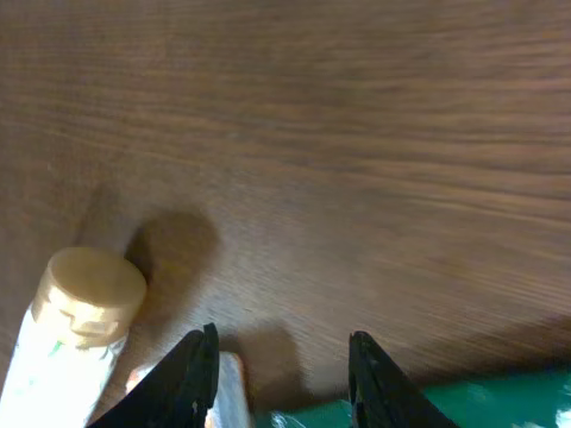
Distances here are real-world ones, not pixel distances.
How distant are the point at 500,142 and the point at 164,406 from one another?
12.5 centimetres

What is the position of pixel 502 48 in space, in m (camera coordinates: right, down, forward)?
(0.071, -0.054, 0.128)

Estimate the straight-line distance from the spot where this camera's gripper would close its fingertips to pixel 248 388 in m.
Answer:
0.093

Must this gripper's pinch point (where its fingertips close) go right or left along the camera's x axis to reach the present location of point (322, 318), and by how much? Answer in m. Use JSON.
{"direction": "right", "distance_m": 0.019}

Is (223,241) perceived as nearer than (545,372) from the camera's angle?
No

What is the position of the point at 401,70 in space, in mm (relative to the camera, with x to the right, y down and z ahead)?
(43, -53, 143)

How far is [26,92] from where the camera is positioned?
25.9 centimetres

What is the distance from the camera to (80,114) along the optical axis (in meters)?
0.232

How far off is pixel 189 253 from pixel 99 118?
0.103m

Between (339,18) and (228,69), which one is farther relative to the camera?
(228,69)

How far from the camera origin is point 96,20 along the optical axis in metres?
0.224

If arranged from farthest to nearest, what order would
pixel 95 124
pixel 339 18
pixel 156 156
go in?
pixel 95 124, pixel 156 156, pixel 339 18

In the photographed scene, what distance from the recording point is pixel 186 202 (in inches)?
7.55

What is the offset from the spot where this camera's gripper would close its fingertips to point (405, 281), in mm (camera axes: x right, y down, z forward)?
(47, -10, 48)

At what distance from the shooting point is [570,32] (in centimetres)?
12.0

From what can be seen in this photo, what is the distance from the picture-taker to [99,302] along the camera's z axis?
0.553ft

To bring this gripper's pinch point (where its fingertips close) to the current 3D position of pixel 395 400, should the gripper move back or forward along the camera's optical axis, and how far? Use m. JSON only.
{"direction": "back", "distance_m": 0.032}

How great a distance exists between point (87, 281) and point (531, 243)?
0.586 feet

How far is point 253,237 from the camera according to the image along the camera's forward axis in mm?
173

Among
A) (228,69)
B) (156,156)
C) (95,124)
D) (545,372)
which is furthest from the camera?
(95,124)

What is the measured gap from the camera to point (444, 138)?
13.6 centimetres

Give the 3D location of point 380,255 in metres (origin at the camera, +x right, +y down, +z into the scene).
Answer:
(0.036, 0.015, 0.147)

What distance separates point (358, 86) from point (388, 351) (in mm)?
102

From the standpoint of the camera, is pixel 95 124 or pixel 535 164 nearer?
pixel 535 164

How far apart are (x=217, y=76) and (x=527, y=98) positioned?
12.7cm

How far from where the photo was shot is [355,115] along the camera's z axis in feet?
0.496

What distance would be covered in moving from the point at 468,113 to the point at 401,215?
0.041 metres
